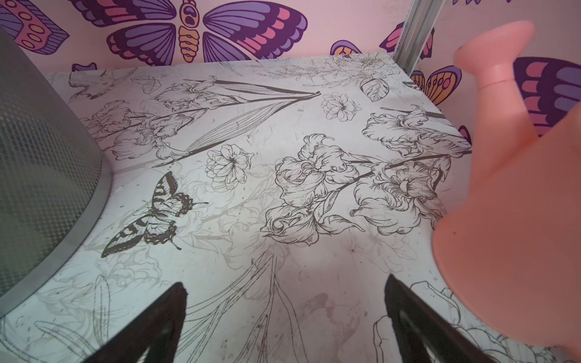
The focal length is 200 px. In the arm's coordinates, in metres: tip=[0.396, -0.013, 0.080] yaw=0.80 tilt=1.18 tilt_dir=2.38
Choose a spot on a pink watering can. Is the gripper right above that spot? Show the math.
Pink watering can: at (507, 242)
Going straight down, the gripper lands at: (288, 321)
Offset right in the image ≈ 0.127 m
Offset up in the image ≈ 0.027 m
Image right, in the arm's axes = (cos(yaw), sin(yaw)) = (cos(0.80), sin(0.80)) = (0.697, 0.717)
Image up, in the arm's axes = (-sin(yaw), cos(yaw)) = (-0.717, 0.697)
Move = offset right × image right + offset up × image up = 0.127 × (0.697, 0.717) + 0.027 × (-0.717, 0.697) = (0.069, 0.110) m
Target = tip + move = (0.396, -0.013) + (0.069, 0.110) = (0.465, 0.097) m
Length of the move = √(0.069² + 0.110²) = 0.130 m
Lined up (within 0.02 m)? 0.130 ≥ 0.02, so no
